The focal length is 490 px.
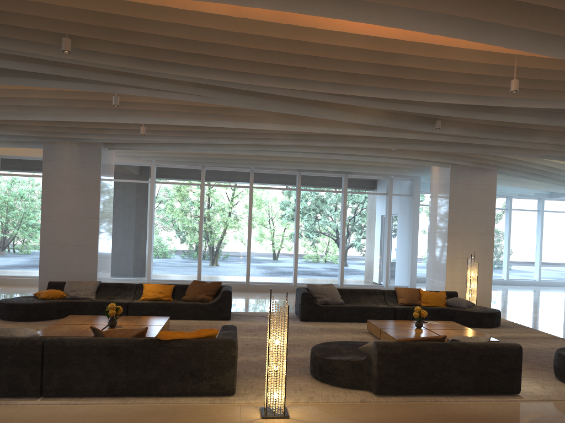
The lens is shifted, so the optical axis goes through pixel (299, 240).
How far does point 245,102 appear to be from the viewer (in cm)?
675

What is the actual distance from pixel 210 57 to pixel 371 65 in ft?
6.24

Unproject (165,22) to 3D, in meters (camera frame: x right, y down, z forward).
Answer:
(-1.41, -2.29, 5.15)

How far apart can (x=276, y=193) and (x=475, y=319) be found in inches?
274

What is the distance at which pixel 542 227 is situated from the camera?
1940cm

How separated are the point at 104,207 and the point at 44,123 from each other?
240 centimetres

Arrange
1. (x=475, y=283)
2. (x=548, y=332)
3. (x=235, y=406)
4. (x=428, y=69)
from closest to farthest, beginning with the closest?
(x=235, y=406) < (x=428, y=69) < (x=548, y=332) < (x=475, y=283)

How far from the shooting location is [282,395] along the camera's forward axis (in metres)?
4.55

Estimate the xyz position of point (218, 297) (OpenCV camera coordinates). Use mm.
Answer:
(-1553, 1108, 9418)

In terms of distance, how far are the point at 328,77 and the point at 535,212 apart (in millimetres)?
16417

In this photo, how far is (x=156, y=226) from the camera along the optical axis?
13.9 m

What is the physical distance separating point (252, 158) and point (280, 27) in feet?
26.0

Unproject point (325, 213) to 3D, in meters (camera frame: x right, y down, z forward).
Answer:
(0.77, -0.78, 14.52)

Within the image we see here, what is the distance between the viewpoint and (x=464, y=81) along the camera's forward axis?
6.09 metres

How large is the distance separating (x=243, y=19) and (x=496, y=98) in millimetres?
3444

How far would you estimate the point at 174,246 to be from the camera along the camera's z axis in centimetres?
1395

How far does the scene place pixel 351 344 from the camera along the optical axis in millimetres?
6216

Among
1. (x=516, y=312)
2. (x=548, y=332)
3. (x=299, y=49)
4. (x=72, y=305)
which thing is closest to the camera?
(x=299, y=49)

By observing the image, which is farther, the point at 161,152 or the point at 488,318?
the point at 161,152

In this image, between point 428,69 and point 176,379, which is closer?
point 176,379

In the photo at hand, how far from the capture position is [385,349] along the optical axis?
518 cm

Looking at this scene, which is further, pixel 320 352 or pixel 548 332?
pixel 548 332

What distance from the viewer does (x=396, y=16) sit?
13.6 ft
